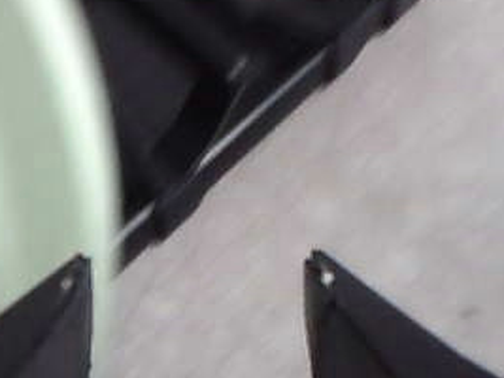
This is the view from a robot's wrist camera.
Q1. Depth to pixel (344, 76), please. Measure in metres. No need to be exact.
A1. Depth: 0.39 m.

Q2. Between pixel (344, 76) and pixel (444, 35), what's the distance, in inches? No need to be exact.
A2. Close to 3 in.

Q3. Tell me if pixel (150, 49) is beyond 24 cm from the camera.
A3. yes

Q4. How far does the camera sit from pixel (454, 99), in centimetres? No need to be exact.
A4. Roughly 41 cm from the viewpoint.

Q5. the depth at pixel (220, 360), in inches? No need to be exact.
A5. Somewhere near 12 in.

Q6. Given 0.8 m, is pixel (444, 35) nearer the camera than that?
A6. yes

